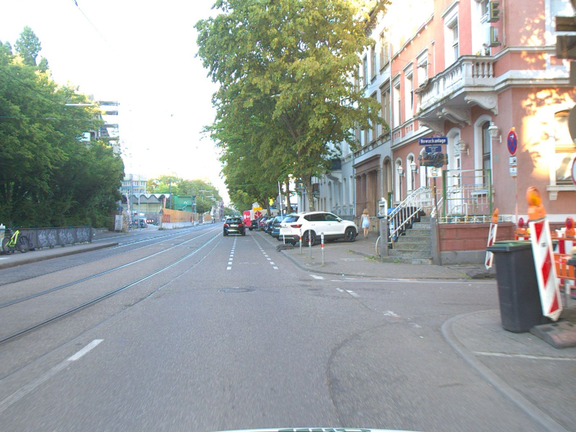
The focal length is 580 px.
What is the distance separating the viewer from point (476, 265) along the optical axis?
16.1m

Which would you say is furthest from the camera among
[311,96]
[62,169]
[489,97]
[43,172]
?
[62,169]

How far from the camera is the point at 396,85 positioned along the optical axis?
3146cm

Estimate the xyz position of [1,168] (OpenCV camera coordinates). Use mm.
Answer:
(-18861, -2971, 38527)

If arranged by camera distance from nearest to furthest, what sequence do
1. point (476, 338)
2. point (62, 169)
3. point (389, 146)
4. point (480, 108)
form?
point (476, 338)
point (480, 108)
point (389, 146)
point (62, 169)

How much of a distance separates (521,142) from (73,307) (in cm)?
1263

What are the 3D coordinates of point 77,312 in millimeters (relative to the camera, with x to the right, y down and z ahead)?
(-3391, 1478, 9426)

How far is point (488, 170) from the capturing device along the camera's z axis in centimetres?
1641

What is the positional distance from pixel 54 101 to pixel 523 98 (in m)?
39.7

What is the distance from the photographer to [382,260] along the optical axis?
17.5 metres

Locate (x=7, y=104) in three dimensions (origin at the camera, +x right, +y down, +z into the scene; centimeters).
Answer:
(-1690, -640, 3511)

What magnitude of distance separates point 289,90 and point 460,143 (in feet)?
31.1

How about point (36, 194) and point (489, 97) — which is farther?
point (36, 194)

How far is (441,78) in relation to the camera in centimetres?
1935

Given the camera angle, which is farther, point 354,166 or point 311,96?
point 354,166

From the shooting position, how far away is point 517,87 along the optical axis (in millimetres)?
16383

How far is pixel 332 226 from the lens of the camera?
29.0 m

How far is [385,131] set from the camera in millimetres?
34551

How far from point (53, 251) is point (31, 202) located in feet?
72.8

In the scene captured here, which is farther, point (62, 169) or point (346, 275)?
point (62, 169)

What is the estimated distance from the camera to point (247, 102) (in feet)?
89.8

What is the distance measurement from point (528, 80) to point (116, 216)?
59.1 metres

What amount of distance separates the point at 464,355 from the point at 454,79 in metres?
13.7
